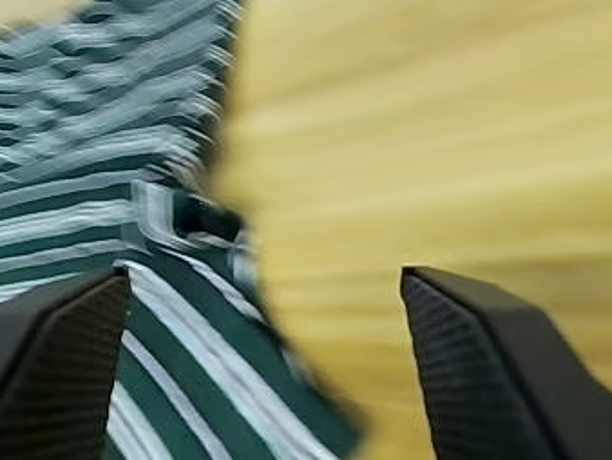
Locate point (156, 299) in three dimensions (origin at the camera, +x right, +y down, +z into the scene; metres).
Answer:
(-0.054, 0.025, 0.193)

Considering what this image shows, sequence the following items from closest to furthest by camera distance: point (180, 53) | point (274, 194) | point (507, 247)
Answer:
point (507, 247) < point (274, 194) < point (180, 53)

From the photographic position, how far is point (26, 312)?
0.238 ft

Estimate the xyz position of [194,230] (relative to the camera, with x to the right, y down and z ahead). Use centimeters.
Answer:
(-4.1, 0.0, 19.8)

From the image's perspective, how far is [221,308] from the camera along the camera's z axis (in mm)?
179

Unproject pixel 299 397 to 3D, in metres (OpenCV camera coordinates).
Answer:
(-0.002, 0.047, 0.154)

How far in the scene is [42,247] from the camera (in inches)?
9.63

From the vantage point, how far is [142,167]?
22.9 centimetres

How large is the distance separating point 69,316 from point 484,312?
5.7cm

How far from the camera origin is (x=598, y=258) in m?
0.134

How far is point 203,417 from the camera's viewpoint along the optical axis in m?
0.165

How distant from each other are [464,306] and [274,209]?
4.71 inches

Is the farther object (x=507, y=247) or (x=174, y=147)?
(x=174, y=147)

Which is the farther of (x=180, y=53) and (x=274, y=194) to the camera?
(x=180, y=53)

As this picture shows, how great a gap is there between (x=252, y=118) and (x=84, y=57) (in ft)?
0.499

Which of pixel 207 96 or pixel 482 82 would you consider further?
pixel 207 96

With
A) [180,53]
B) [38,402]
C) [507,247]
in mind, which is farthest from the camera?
[180,53]

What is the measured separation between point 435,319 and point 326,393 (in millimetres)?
72

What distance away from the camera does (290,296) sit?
17.3 cm

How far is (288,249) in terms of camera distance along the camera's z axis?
0.596ft

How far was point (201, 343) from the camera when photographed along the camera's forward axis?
177 millimetres

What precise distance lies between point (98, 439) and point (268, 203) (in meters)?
0.117

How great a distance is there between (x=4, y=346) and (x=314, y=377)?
0.102 meters
